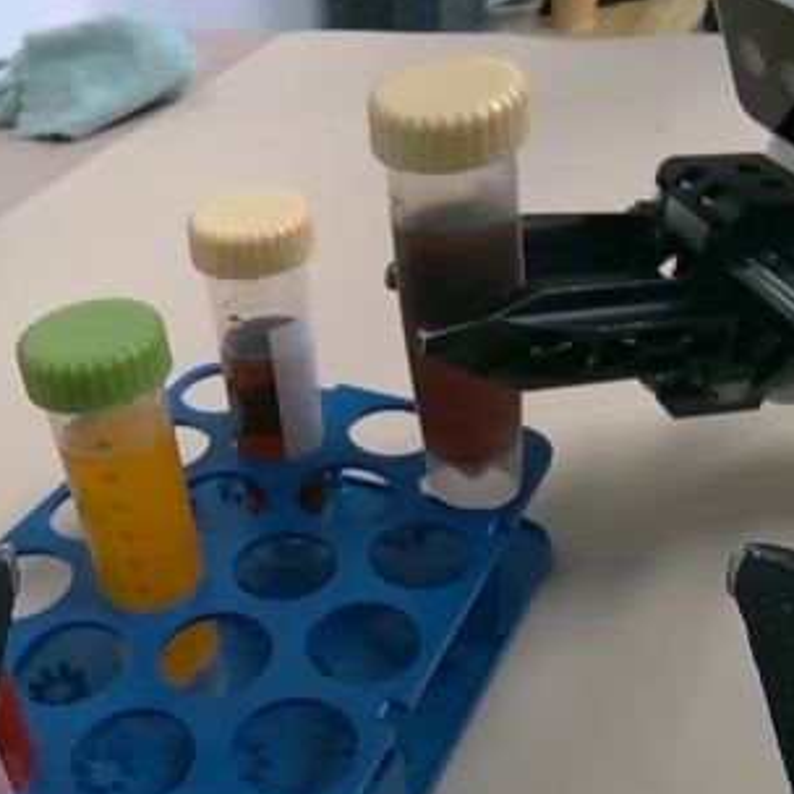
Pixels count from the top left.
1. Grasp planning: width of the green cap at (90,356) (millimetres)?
32
